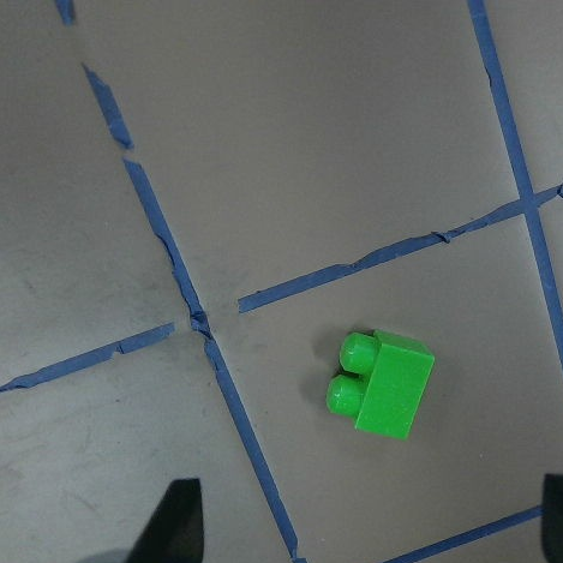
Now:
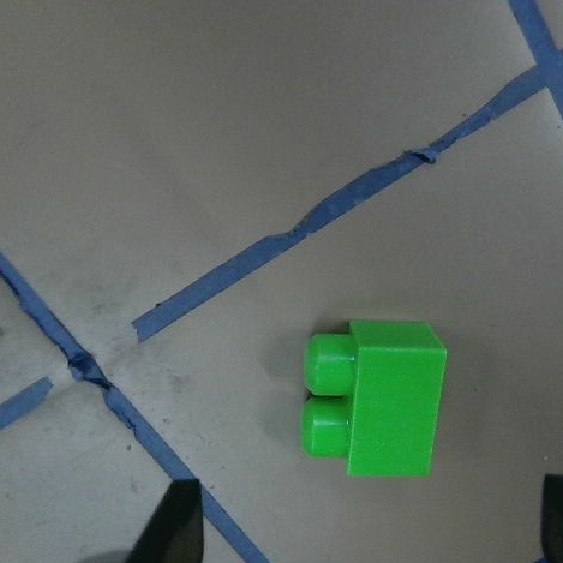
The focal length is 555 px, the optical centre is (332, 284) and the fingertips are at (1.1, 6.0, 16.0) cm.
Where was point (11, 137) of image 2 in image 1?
[202, 169]
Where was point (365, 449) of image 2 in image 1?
[370, 413]
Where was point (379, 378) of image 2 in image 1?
[390, 367]
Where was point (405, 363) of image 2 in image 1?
[407, 360]
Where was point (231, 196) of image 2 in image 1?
[322, 234]
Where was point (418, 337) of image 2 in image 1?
[417, 347]
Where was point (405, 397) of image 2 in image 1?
[402, 383]
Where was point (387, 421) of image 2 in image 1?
[388, 397]
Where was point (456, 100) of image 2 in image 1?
[469, 208]
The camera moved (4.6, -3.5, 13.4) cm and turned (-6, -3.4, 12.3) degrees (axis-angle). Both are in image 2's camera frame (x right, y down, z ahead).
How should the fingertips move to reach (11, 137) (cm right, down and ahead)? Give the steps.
Same point in image 1: (202, 169)
Lens distortion: small
Without the rotation = (202, 169) rotated by (6, 3.4, -12.3) degrees = (205, 137)
Parallax in x = 205 - 11 = 194 px
Pixels from centre = 205 - 332 = -127 px
Depth = (focal length * move right - pixels from centre * move ahead) / parallax = (555 * 4.6 - (-127) * 13.4) / 194 = (2553 - (-1701.8)) / 194 = 4254.8 / 194 = 21.9 cm
Right of the camera = (x - centre x) * depth / focal length = (11 - 332) * 21.9 / 555 = -12.7 cm
Down from the camera = (y - centre y) * depth / focal length = (137 - 284) * 21.9 / 555 = -5.8 cm
From the fingertips = (right, down, depth) - fingertips = (-12.7, -5.8, 21.9) - (1.1, 6.0, 16.0) = (-13.8, -11.8, 5.9) cm
Between the fingers? no
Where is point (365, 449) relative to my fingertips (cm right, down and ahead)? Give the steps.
Same point in image 1: (370, 413)
Lens distortion: small
Without the rotation = (370, 413) rotated by (6, 3.4, -12.3) degrees = (422, 340)
Parallax in y = 340 - 449 = -109 px
Pixels from centre = 340 - 284 = 56 px
Depth = (focal length * move down - pixels from centre * move ahead) / parallax = (555 * (-3.5) - 56 * 13.4) / (-109) = (-1942.5 - 750.4) / (-109) = -2692.9 / (-109) = 24.7 cm
Right of the camera = (x - centre x) * depth / focal length = (365 - 332) * 24.7 / 555 = 1.5 cm
Down from the camera = (y - centre y) * depth / focal length = (449 - 284) * 24.7 / 555 = 7.3 cm
From the fingertips = (right, down, depth) - fingertips = (1.5, 7.3, 24.7) - (1.1, 6.0, 16.0) = (0.4, 1.3, 8.7) cm
Between the fingers? no
